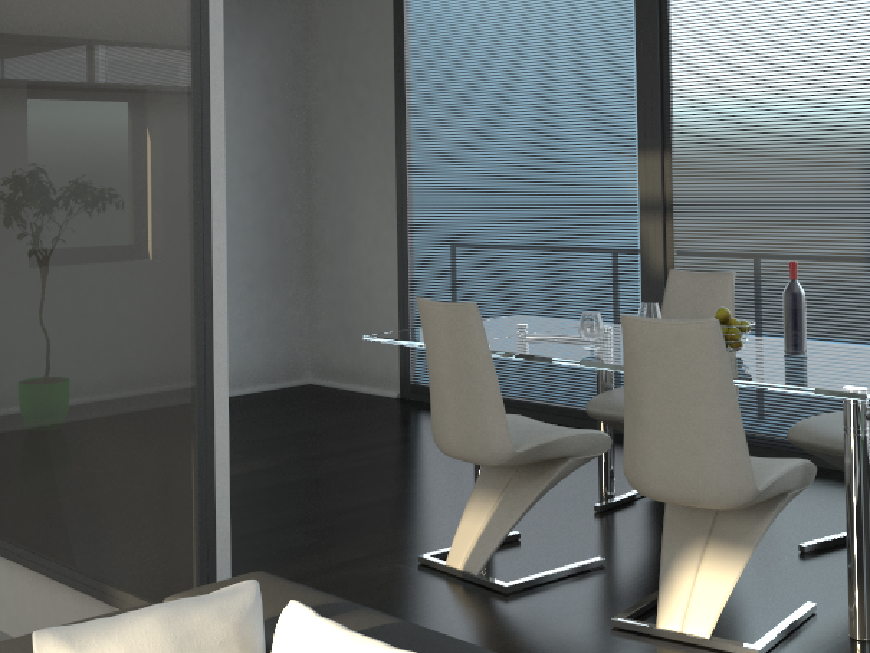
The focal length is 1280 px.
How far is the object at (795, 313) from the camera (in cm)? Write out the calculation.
Edges: (794, 261), (794, 355)
Actual size ~ 33.5 cm
Size in pixels = 355 - 261 = 94 px
Distance = focal length * actual size / size in pixels = 1280 * 33.5 / 94 = 456.2 cm
